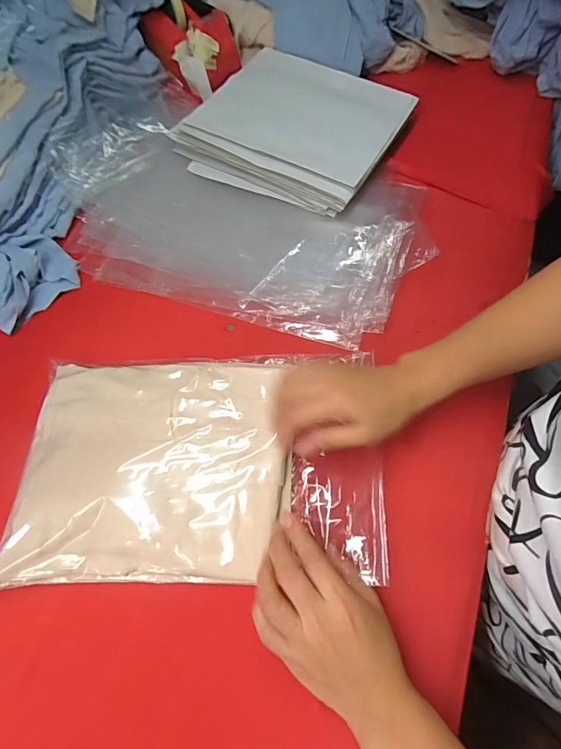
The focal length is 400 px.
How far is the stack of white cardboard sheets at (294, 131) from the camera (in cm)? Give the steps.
Edges: (170, 136), (418, 100)
Physical size ≈ 34.5 cm
Size in pixels = sqrt((418 - 170)^2 + (136 - 100)^2) = 251 px
Distance from the camera = focal length * physical size / size in pixels = 400 * 34.5 / 251 = 55.0 cm
